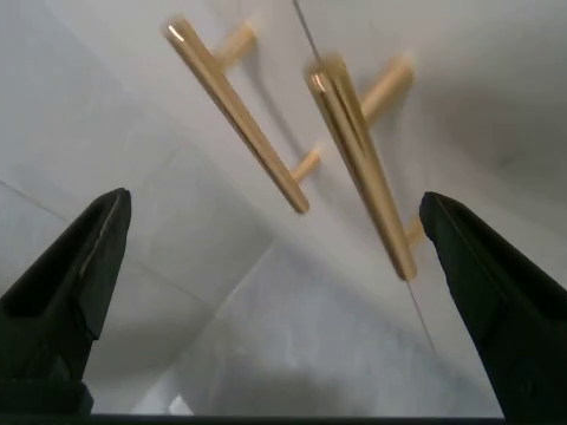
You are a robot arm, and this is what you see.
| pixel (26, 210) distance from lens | 51.4 cm |
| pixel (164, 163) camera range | 62.6 cm |
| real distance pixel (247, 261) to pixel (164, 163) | 34.8 cm |
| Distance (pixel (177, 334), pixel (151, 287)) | 17.5 cm |
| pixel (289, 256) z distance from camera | 91.4 cm |
